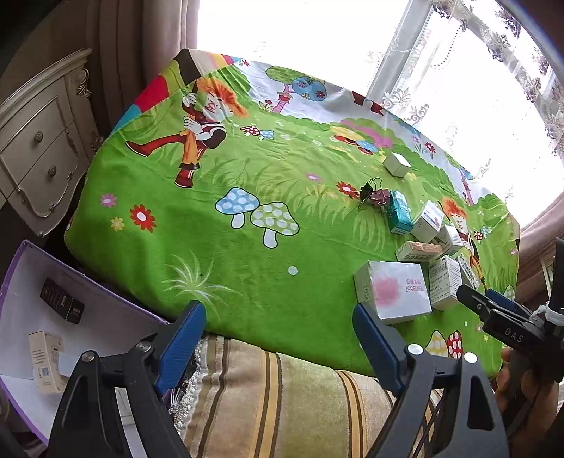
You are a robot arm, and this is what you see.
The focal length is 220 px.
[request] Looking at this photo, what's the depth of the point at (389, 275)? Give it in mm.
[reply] 213 millimetres
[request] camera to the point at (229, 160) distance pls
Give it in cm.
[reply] 29.7 centimetres
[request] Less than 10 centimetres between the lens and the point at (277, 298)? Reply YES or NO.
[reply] NO
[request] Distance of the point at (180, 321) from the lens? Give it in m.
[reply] 0.088 metres
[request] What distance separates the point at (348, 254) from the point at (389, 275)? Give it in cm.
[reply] 6.0 centimetres
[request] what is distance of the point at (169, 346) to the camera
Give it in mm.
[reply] 71 millimetres
